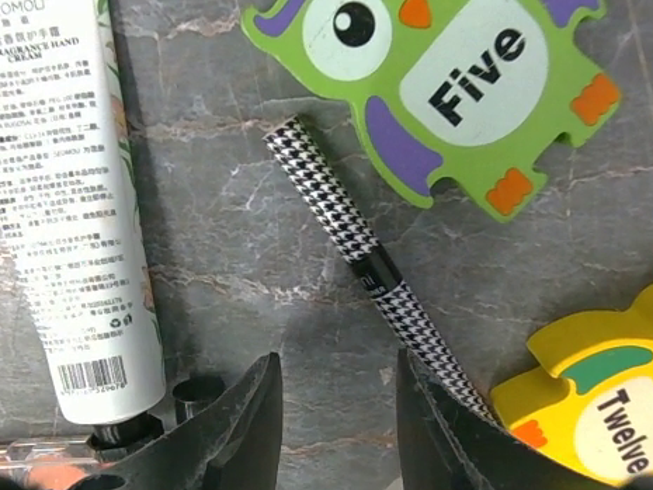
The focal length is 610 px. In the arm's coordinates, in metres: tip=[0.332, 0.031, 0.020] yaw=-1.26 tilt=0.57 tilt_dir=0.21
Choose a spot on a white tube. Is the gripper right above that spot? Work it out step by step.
White tube: at (18, 10)
Where the gripper would land: (336, 349)
Gap right in the picture: about -0.067 m
Gap up in the picture: about 0.080 m
Picture right, in the arm's axes = (cos(yaw), sin(yaw)) = (cos(-1.26), sin(-1.26)) = (0.306, -0.952)
Picture up, in the arm's axes = (-sin(yaw), cos(yaw)) = (0.952, 0.306)
Move = gap right * picture right + gap up * picture up = -0.067 * (0.306, -0.952) + 0.080 * (0.952, 0.306) = (0.056, 0.088) m
Target = tip + move = (0.332, 0.031) + (0.056, 0.088) = (0.388, 0.119) m
Length of the move = sqrt(0.056^2 + 0.088^2) = 0.104 m
Lined up (within 0.02 m)? 0.104 >= 0.02, so no
